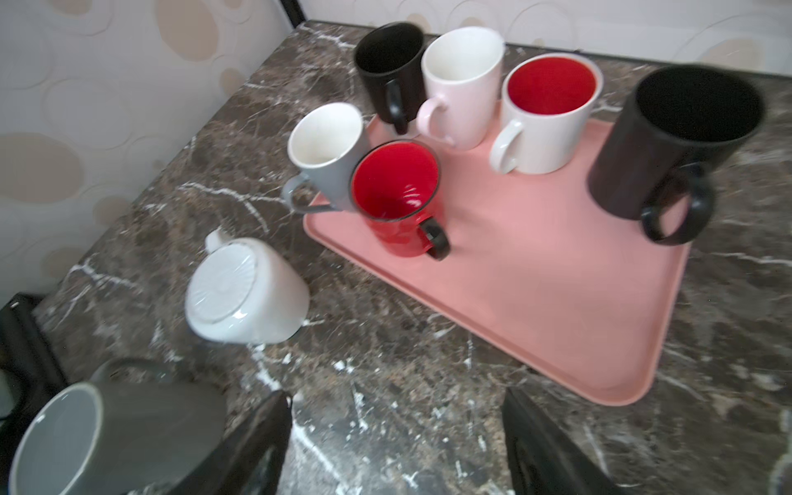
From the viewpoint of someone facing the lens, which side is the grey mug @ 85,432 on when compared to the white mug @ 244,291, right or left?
Right.
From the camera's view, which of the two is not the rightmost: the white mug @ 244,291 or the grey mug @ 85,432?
The grey mug.
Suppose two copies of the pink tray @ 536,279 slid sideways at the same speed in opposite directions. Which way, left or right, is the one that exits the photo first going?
Right.
